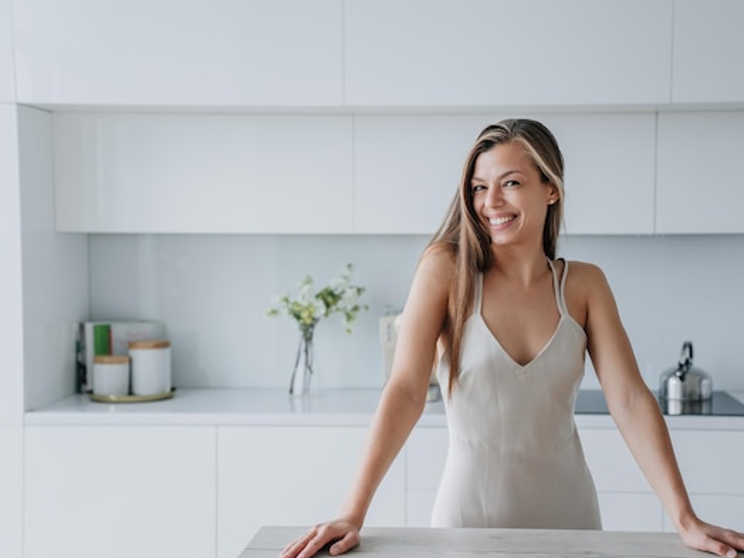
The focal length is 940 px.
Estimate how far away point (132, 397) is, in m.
3.094
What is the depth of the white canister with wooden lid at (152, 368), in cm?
314.8
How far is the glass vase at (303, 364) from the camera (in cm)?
322.5
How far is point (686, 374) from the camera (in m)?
3.023
